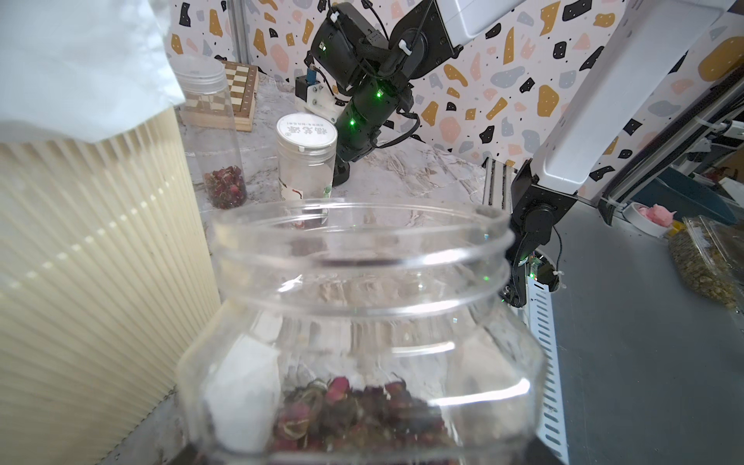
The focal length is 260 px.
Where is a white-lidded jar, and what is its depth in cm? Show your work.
Position in the image: (306, 133)
Endpoints: (277, 157), (334, 155)
Apparent size = √((334 - 277)² + (157 - 155)²) = 57 px
True size ≈ 6.1 cm
Depth = focal length × true size / apparent size = 260 × 6.1 / 57 = 27.8 cm
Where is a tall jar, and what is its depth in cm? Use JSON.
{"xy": [210, 139], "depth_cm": 30.7}
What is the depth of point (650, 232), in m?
0.610
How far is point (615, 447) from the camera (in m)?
0.313
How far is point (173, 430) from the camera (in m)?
0.237
